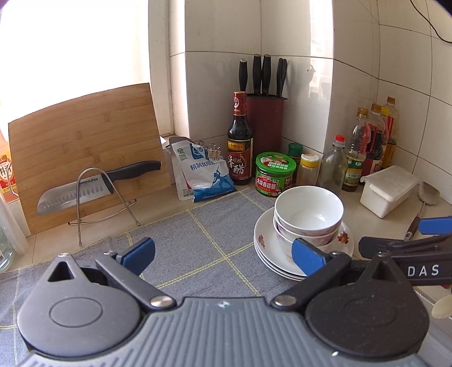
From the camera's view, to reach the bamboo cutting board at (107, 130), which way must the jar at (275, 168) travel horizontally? left
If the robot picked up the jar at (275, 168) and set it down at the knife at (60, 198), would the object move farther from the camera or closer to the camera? closer
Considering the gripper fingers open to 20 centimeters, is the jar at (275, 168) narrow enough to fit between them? yes
